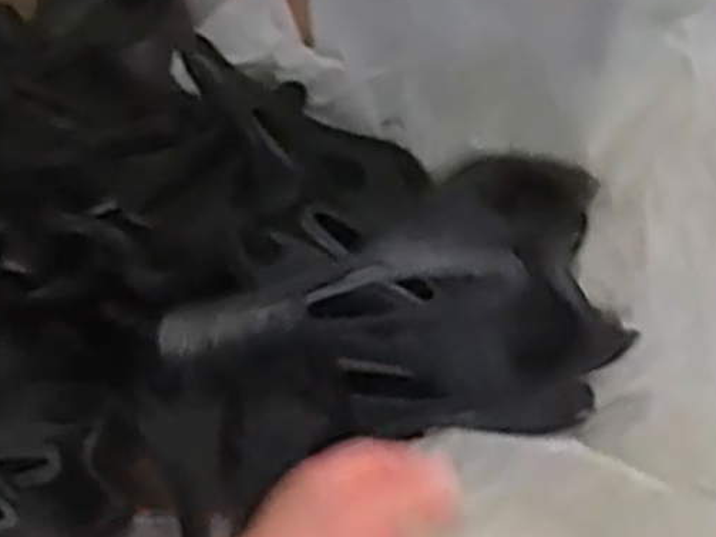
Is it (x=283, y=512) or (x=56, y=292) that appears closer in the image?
(x=283, y=512)

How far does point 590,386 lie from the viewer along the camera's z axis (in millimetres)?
759

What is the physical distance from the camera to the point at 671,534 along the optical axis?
688 millimetres

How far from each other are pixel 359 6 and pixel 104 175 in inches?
9.73

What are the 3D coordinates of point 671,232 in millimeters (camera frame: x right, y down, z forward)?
(208, -24, 735)

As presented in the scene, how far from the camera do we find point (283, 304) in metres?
0.660

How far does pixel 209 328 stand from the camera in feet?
2.232

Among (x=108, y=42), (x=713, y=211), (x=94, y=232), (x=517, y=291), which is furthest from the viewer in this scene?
(x=108, y=42)

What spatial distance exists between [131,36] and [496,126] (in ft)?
1.350

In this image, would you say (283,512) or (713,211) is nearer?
(283,512)

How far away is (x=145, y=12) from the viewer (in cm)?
108.5

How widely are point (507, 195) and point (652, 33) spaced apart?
142 millimetres

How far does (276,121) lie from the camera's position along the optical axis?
95.5 centimetres

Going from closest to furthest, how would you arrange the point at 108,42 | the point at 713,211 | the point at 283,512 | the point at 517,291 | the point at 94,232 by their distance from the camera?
1. the point at 283,512
2. the point at 517,291
3. the point at 713,211
4. the point at 94,232
5. the point at 108,42

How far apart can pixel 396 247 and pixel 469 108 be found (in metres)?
0.273

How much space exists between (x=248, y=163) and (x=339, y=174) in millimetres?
84

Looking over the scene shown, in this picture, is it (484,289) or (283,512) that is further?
(484,289)

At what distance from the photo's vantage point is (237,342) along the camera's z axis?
686mm

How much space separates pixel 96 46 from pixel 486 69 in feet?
1.433

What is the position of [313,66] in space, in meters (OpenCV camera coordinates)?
(-0.038, -0.174, 0.972)

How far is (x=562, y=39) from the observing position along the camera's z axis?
30.87 inches

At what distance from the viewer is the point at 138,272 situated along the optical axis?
2.703ft

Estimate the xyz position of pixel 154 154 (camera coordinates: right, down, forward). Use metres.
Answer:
(-0.163, -0.091, 0.910)
